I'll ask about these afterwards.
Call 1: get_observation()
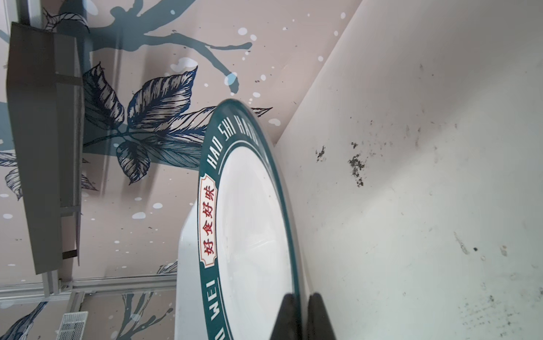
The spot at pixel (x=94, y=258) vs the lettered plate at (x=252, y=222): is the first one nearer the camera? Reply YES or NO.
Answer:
NO.
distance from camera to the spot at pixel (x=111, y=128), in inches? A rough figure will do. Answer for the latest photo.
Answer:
That's 21 in.
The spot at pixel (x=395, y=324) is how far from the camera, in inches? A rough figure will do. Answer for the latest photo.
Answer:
Around 10 in.
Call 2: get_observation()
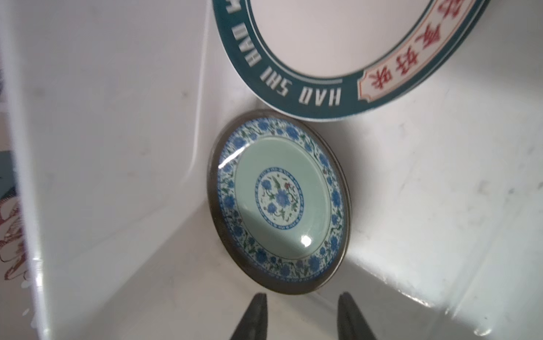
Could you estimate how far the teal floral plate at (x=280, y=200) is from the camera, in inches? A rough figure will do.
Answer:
The teal floral plate at (x=280, y=200) sits about 9 in away.
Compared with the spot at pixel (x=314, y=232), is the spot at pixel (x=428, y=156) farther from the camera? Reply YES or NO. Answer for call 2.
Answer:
NO.
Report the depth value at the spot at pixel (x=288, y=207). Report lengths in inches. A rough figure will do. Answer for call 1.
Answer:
The camera is 4 in from the spot at pixel (x=288, y=207).
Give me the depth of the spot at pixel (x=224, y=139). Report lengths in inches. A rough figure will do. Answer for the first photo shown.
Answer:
Somewhere near 7 in.
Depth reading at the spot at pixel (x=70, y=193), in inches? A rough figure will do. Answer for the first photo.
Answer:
About 16 in from the camera.
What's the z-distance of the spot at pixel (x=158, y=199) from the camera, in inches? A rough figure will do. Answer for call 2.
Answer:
It's about 9 in away.
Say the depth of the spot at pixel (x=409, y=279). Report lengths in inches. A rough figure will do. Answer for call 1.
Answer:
10 in from the camera.
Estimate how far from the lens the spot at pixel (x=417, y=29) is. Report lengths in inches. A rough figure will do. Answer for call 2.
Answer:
Depth: 5 in.
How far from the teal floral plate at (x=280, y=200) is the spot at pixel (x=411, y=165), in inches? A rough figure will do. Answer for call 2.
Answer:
Roughly 4 in in a straight line.
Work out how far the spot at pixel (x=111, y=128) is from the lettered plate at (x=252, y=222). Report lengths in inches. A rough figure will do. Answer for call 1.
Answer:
My estimate is 19 in.
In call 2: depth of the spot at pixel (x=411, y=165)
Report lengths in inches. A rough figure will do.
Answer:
Approximately 6 in.
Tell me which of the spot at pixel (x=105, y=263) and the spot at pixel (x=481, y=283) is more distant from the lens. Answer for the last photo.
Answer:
The spot at pixel (x=105, y=263).
